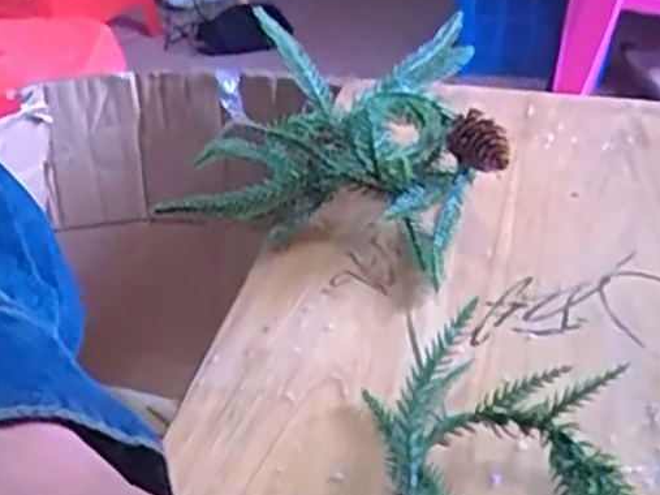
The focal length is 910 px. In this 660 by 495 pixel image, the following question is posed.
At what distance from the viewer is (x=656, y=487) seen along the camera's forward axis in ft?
0.949

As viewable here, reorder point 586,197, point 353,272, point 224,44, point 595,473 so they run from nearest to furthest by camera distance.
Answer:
point 595,473 < point 353,272 < point 586,197 < point 224,44

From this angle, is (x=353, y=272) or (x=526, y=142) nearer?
(x=353, y=272)

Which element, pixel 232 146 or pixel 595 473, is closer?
pixel 595 473

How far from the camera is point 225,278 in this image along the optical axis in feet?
3.659

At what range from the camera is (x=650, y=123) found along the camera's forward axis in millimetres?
484

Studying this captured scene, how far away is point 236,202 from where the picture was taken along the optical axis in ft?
1.264

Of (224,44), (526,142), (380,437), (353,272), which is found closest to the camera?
(380,437)

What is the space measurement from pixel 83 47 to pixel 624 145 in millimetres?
1089

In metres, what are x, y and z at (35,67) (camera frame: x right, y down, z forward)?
(-0.467, -0.286, 1.425)

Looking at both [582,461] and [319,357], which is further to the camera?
[319,357]

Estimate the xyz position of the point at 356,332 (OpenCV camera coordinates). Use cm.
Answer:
(1.0, 3.3, 35.2)

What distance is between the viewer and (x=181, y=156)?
1.184m

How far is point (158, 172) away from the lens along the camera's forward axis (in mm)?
1204

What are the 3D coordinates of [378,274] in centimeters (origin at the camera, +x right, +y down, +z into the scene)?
(2.0, 1.1, 38.5)

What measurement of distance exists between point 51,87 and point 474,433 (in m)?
0.934

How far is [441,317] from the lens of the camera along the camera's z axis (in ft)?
1.197

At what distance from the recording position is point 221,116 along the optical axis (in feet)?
3.716

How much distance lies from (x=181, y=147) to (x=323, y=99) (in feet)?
2.659

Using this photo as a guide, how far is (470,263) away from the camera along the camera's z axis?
0.397 meters

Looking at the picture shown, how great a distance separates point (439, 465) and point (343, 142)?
15.7cm

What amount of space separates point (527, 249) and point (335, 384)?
0.374 ft

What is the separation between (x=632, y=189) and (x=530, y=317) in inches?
4.26
